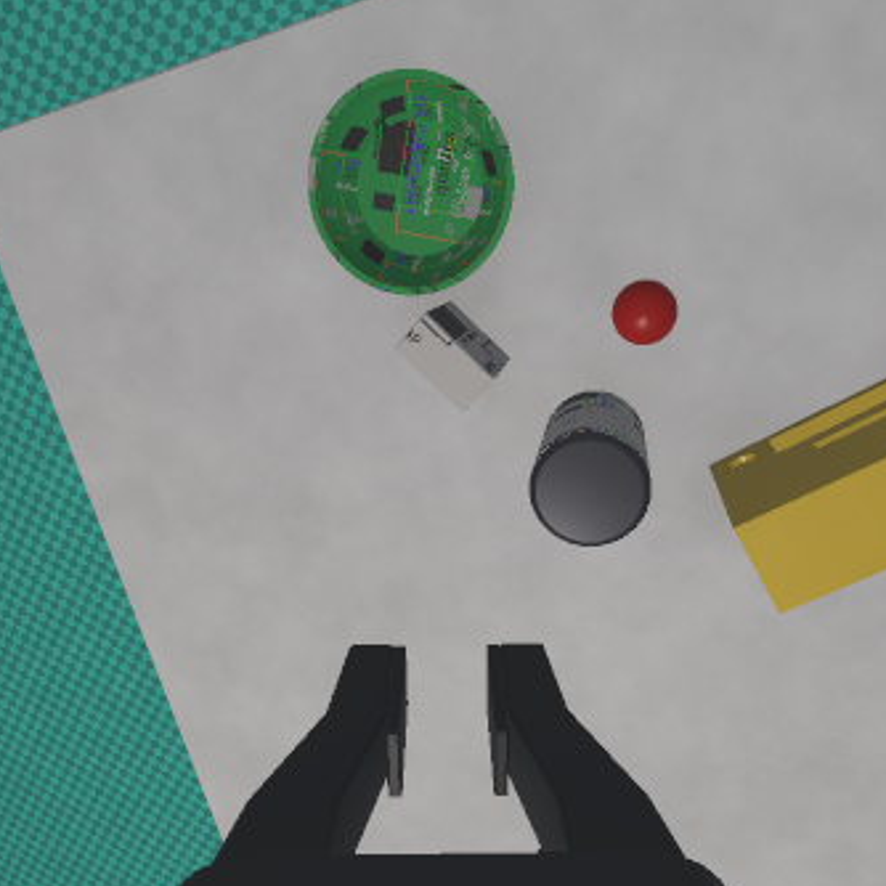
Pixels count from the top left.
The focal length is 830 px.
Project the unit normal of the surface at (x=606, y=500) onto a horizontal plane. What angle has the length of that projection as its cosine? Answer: 90°
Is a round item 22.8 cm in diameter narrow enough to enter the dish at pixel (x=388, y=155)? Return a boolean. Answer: False
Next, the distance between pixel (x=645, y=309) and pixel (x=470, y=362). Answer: 11.0 cm
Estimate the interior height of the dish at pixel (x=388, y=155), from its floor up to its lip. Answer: 2.9 cm
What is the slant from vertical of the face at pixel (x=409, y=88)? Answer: 32°
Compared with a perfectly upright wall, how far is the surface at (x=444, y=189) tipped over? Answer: 90°
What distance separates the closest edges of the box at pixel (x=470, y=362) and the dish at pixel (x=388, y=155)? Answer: 0.8 cm
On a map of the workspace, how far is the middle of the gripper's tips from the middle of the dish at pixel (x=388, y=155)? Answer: 14.5 cm
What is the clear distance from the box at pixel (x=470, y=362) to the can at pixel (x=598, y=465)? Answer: 4.5 cm
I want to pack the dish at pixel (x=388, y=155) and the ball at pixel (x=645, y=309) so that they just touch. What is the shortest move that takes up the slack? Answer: 8.0 cm
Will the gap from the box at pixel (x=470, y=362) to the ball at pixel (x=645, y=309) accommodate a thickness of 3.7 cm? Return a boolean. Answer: True
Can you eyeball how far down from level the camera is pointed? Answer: 72°
